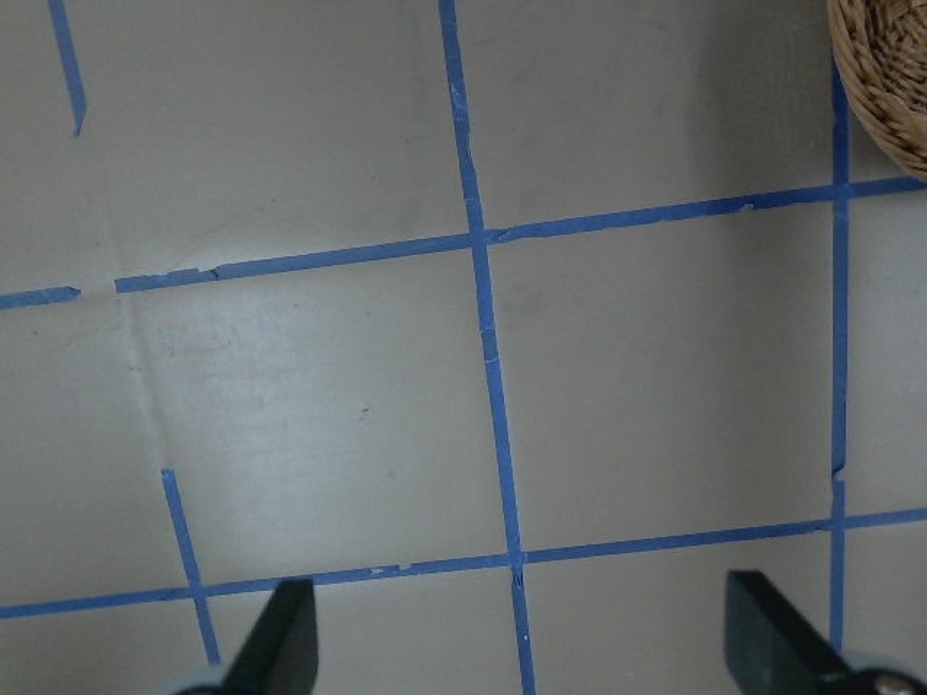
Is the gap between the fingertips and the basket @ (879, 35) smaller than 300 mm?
no
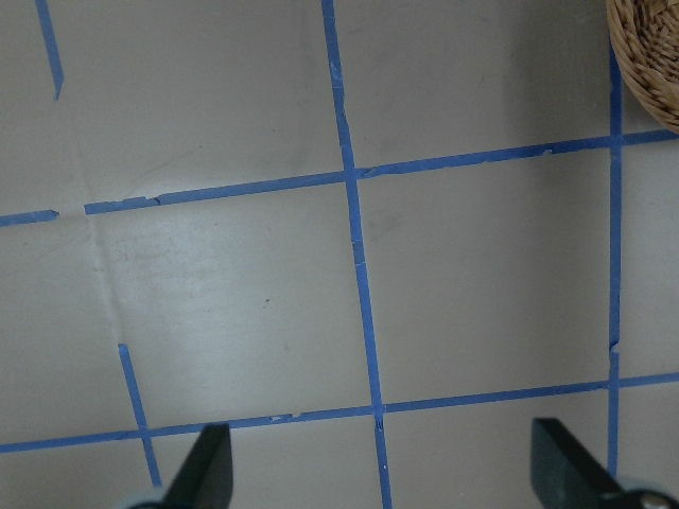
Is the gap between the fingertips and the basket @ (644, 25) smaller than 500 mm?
yes
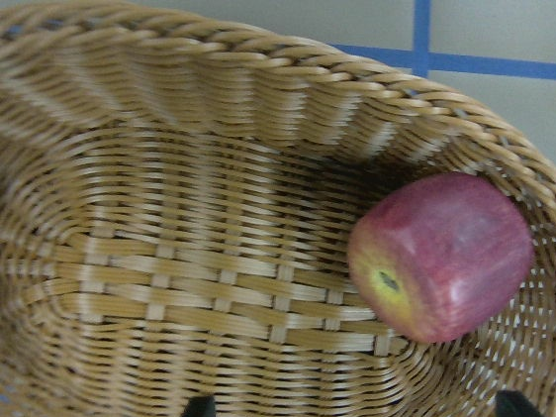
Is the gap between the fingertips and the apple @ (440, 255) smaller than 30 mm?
no
